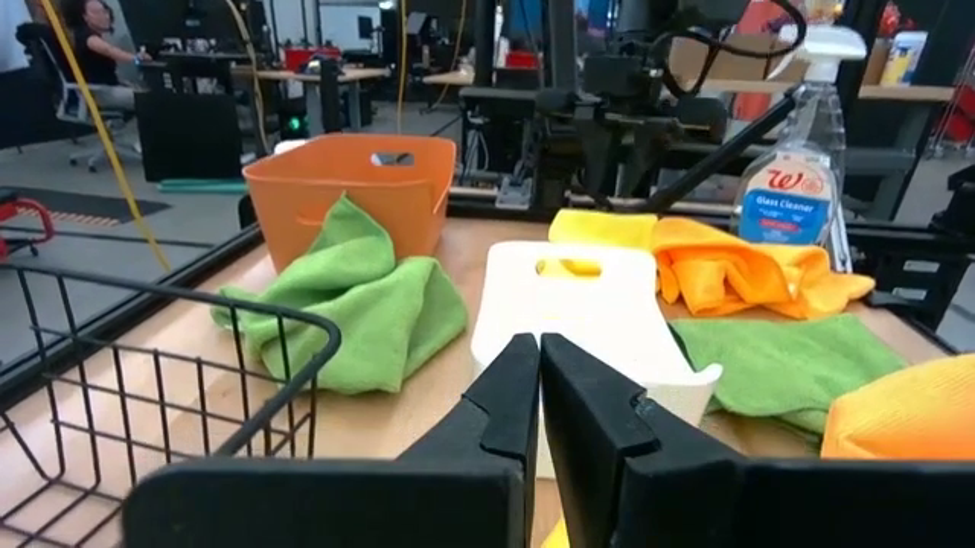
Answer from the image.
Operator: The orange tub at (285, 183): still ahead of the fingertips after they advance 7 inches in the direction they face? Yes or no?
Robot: yes
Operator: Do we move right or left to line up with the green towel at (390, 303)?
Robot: left
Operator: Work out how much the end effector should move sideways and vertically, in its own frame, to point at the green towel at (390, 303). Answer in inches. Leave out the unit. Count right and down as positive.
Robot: [-3.5, 3.7]
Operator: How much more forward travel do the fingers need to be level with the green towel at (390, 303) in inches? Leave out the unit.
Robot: 10.3
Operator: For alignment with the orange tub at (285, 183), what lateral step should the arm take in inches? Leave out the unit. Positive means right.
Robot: -8.1
